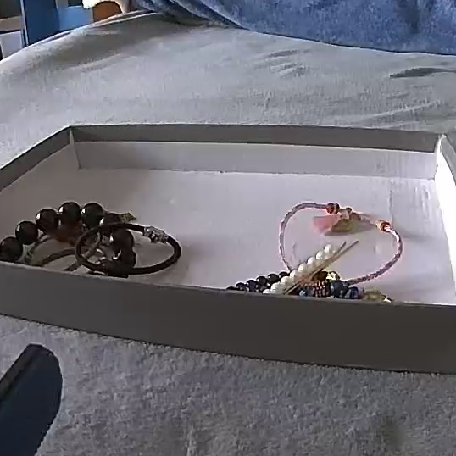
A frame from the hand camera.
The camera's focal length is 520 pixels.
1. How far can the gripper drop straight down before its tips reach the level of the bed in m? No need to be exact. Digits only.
0.06
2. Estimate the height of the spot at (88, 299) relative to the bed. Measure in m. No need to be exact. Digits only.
0.02
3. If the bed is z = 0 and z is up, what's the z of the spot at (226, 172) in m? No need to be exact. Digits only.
0.00
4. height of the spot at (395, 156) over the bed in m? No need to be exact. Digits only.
0.02
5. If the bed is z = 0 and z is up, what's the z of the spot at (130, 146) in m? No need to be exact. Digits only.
0.02
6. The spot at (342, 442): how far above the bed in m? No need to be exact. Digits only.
0.00
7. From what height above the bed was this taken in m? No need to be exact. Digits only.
0.16
